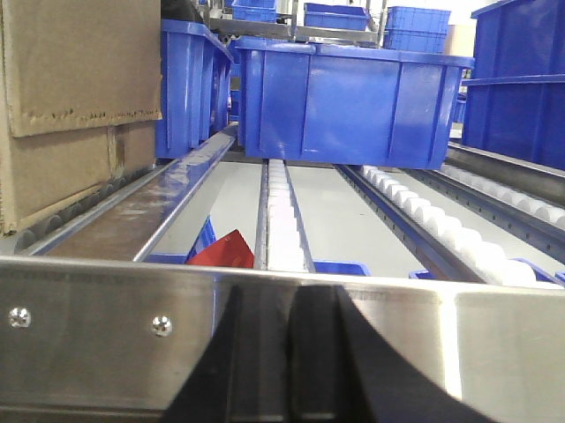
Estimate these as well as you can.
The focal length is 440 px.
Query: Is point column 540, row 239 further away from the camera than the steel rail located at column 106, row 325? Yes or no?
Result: Yes.
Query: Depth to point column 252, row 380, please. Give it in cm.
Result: 8.1 centimeters.
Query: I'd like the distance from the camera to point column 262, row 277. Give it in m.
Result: 0.171 meters.
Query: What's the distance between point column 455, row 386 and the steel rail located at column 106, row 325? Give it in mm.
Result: 138 millimeters.
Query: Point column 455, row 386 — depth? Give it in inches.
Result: 6.5 inches.
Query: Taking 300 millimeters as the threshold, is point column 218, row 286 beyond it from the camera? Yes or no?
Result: No.
